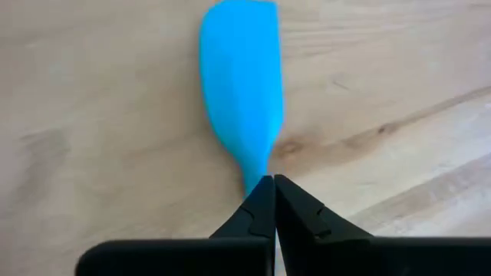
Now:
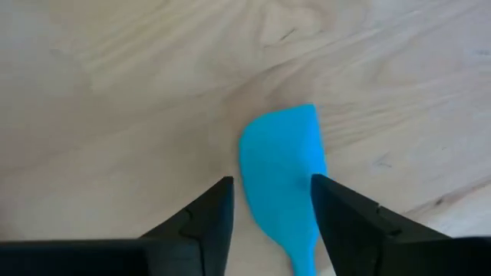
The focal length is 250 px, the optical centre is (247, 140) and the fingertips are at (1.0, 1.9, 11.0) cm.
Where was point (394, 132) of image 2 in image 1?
[351, 51]
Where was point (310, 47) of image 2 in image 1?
out of view
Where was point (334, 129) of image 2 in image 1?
[294, 38]
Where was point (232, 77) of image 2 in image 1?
out of view
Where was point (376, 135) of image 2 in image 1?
[334, 52]
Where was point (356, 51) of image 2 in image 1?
out of view
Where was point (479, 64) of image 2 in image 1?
out of view
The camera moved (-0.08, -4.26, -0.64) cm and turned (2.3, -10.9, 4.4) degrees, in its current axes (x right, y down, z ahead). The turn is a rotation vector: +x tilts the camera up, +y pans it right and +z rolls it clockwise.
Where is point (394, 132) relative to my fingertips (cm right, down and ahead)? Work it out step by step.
In image 1: (351, 51)
Lens distortion: small
Corrected for the turn = (351, 51) rotated by (-2.3, 10.9, -4.4) degrees = (402, 43)
Parallax in y = 43 − 132 = -89 px
Pixels from centre = 43 − 140 = -97 px
Depth = (focal length × move down − pixels from centre × move ahead) / parallax = (250 × (-4.26) − (-97) × (-0.64)) / (-89) = (-1065 − 62.08) / (-89) = -1127.08 / (-89) = 12.7 cm
Right of the camera = (x − centre x) × depth / focal length = (394 − 247) × 12.7 / 250 = 7.5 cm
Down from the camera = (y − centre y) × depth / focal length = (132 − 140) × 12.7 / 250 = -0.4 cm
Offset = (right, down, depth) − fingertips = (7.5, -0.4, 12.7) − (1.0, 1.9, 11.0) = (6.5, -2.3, 1.7) cm
If I closed now, would that point be between the fingertips? no
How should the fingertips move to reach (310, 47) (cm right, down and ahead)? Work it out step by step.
In image 1: out of view, so can't triangulate
Depth ≈ 11.3 cm
Right of the camera = (x − centre x) × depth / focal length = (310 − 247) × 11.3 / 250 = 2.8 cm
Down from the camera = (y − centre y) × depth / focal length = (47 − 140) × 11.3 / 250 = -4.2 cm
Offset = (right, down, depth) − fingertips = (2.8, -4.2, 11.3) − (1.0, 1.9, 11.0) = (1.8, -6.1, 0.3) cm
If I closed now, would that point be between the fingertips? no
